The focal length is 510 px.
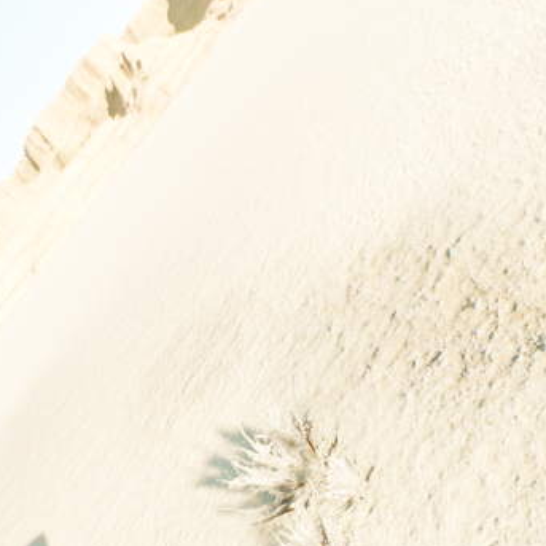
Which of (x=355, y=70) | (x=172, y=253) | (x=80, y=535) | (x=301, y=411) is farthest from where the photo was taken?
(x=172, y=253)

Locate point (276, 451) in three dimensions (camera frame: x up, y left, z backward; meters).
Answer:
(-2.64, -0.01, -7.47)

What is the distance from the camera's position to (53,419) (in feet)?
62.7

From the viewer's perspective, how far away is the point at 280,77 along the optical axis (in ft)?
91.4

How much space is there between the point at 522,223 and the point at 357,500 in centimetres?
430

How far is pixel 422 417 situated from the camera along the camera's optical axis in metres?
6.50

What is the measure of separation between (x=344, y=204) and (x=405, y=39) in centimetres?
724

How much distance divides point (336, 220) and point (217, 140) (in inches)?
815

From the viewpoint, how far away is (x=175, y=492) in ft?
30.5

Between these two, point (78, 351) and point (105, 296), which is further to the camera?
point (105, 296)

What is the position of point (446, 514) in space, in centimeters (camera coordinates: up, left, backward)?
(-250, -173, -545)

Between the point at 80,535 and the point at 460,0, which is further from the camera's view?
the point at 460,0

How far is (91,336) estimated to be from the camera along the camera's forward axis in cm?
2335

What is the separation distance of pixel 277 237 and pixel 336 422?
23.0ft

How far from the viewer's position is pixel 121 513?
10.3 meters

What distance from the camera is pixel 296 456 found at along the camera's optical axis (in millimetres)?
7310

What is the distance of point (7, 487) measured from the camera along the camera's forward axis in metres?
17.9

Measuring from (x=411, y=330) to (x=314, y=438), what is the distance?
211 cm

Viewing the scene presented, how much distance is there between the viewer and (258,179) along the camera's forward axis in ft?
61.4

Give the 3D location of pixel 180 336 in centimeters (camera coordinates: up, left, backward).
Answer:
(-186, 273, -1440)

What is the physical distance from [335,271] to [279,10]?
46376 millimetres

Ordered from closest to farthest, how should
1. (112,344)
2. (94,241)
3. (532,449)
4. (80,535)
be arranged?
(532,449), (80,535), (112,344), (94,241)

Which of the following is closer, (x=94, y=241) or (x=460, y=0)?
(x=460, y=0)
